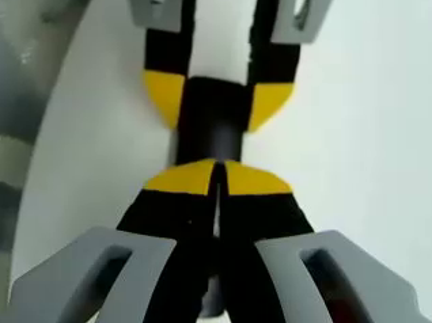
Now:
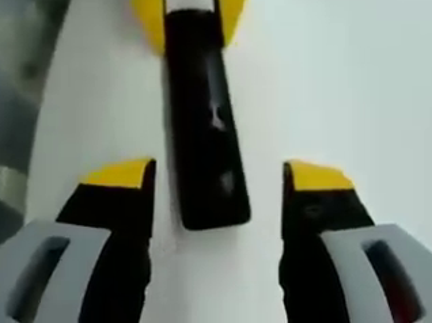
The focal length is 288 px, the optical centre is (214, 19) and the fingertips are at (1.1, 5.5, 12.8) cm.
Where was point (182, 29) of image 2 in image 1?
[201, 108]
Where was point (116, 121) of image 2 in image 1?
[111, 192]
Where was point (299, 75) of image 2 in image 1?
[317, 177]
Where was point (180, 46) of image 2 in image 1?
[193, 124]
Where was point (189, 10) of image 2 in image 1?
[216, 79]
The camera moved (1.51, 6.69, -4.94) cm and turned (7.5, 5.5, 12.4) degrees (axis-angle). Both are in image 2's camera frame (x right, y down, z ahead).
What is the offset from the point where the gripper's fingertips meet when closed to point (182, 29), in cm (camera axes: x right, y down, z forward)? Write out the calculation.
Match in image 1: (201, 108)
Lens distortion: small
Corrected for the turn = (201, 108) rotated by (-7.5, -5.5, -12.4) degrees = (197, 156)
Parallax in y = 156 - 29 = 127 px
Pixels from centre = 156 - 19 = 137 px
Depth = (focal length × move down - pixels from centre × move ahead) / parallax = (288 × 6.69 - 137 × (-4.94)) / 127 = (1926.72 - (-676.78)) / 127 = 2603.5 / 127 = 20.5 cm
Right of the camera = (x - centre x) × depth / focal length = (182 - 214) × 20.5 / 288 = -2.3 cm
Down from the camera = (y - centre y) × depth / focal length = (29 - 19) × 20.5 / 288 = 0.7 cm
From the fingertips = (right, down, depth) - fingertips = (-2.3, 0.7, 20.5) - (1.1, 5.5, 12.8) = (-3.4, -4.8, 7.7) cm
Is that point where the fingertips would close? no
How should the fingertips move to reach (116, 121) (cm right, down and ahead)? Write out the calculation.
Match in image 1: (111, 192)
Lens distortion: too large to triangulate
Estimated depth ≈ 17.1 cm
Right of the camera ≈ -6.4 cm
Down from the camera ≈ 6.7 cm
From the fingertips = (right, down, depth) - fingertips = (-6.4, 6.7, 17.1) - (1.1, 5.5, 12.8) = (-7.5, 1.2, 4.3) cm
Is that point where the fingertips would close? no
